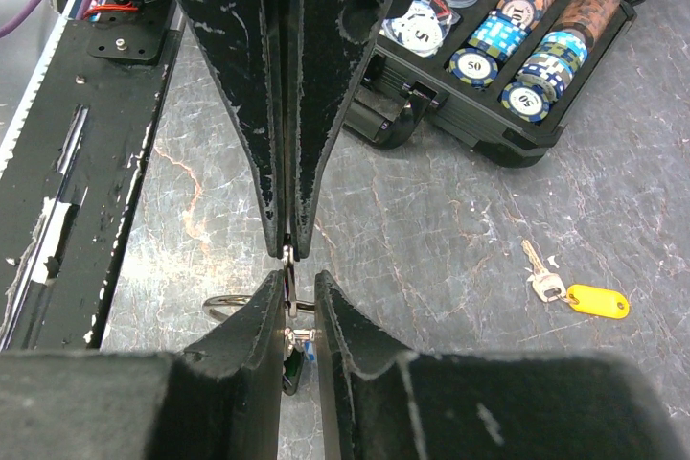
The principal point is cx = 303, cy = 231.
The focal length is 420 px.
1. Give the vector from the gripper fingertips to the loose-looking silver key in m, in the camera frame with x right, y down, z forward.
[0.197, 0.024, 0.181]
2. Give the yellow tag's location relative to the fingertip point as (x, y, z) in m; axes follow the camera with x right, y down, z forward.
[0.229, 0.038, 0.172]
